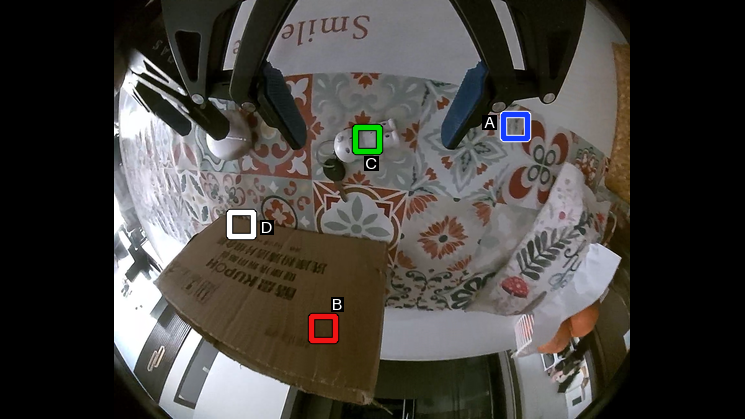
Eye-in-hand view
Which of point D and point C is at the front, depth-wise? Point C.
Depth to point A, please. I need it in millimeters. 136 mm.
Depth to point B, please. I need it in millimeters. 109 mm.
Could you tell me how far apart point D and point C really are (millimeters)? 182 mm.
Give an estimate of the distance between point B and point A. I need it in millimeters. 223 mm.
